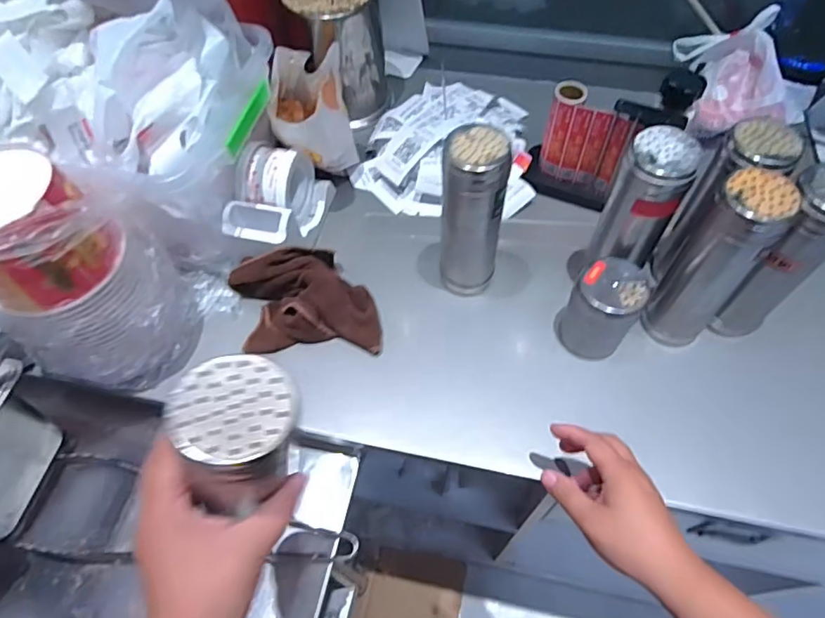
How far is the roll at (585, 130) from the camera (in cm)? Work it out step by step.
Endpoints: (588, 89), (542, 171)
Actual span ≈ 11.6 cm
Apparent span = √((588 − 542)² + (171 − 89)²) = 94 px
Focal length ≈ 540 px
Distance = focal length × actual span / apparent span = 540 × 11.6 / 94 = 66.6 cm
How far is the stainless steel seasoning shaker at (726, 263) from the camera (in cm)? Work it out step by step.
Endpoints: (779, 172), (662, 344)
Actual span ≈ 20.2 cm
Apparent span = √((779 − 662)² + (344 − 172)²) = 208 px
Distance = focal length × actual span / apparent span = 540 × 20.2 / 208 = 52.4 cm
